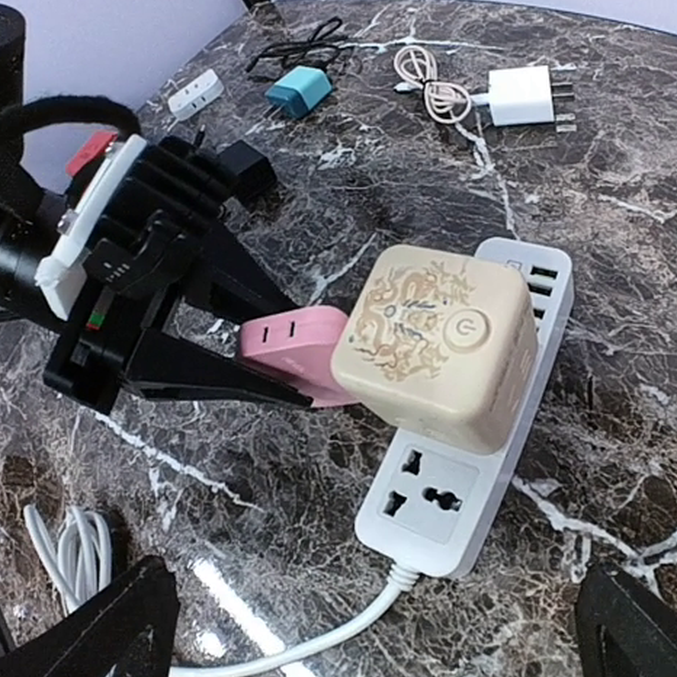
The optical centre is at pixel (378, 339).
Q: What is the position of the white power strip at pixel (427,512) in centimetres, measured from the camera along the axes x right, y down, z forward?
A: [2.0, 6.9, 19.3]
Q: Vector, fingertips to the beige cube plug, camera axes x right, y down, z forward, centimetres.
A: [1.8, -4.8, 6.1]
